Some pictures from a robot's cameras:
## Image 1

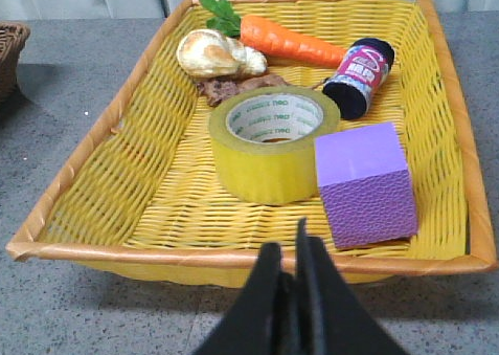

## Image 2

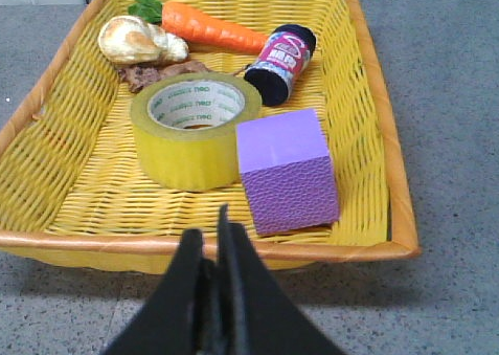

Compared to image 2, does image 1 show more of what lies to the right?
no
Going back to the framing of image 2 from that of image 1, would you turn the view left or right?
right
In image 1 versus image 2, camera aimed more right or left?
left
